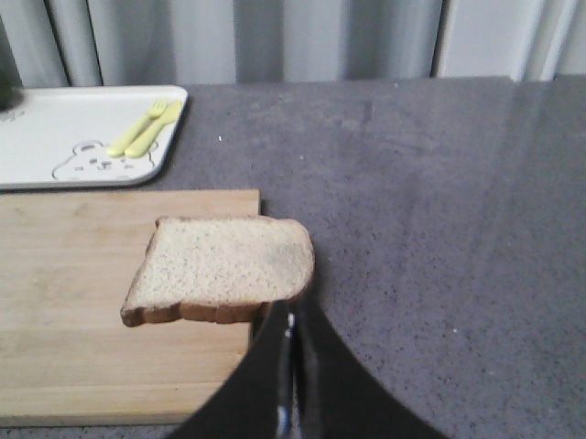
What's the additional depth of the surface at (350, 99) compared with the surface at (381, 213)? With the surface at (381, 213) set to zero depth, the surface at (350, 99) sits at 22.1 cm.
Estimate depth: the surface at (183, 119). In this image, the depth of the surface at (183, 119) is roughly 62.7 cm.
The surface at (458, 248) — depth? The range from the camera to the surface at (458, 248) is 41.1 cm.
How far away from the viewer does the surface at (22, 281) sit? The surface at (22, 281) sits 36.6 cm from the camera.
